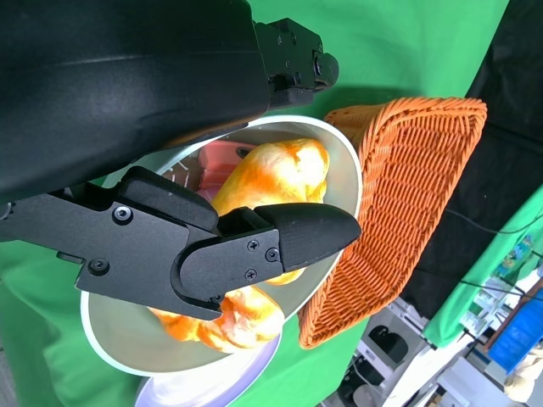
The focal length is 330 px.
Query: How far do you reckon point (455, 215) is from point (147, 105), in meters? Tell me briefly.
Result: Somewhere around 0.954 meters.
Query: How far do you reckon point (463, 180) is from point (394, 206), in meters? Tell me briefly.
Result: Somewhere around 0.528 meters.
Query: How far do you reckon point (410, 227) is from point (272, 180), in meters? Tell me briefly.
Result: Somewhere around 0.292 meters.
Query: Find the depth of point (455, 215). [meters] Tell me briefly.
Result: It's 0.880 meters away.
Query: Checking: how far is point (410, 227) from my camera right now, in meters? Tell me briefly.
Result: It's 0.426 meters away.
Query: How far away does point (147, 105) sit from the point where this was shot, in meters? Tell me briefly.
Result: 0.071 meters.
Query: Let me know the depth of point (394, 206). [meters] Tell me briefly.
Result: Somewhere near 0.431 meters.
